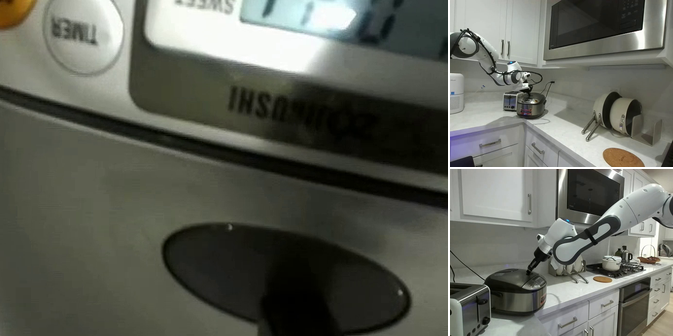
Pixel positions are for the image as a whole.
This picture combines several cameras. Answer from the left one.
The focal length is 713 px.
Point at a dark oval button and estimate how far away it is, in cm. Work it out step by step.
Location: (215, 267)
Opposite edges: (162, 257), (410, 302)
Size in pixels = √((410 − 162)² + (302 − 257)²) = 252 px
Real size ≈ 6.0 cm
Distance = focal length × real size ÷ size in pixels = 713 × 6.0 ÷ 252 = 17.0 cm
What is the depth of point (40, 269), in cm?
20.0
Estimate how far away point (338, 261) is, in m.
0.164
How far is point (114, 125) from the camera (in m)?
0.162
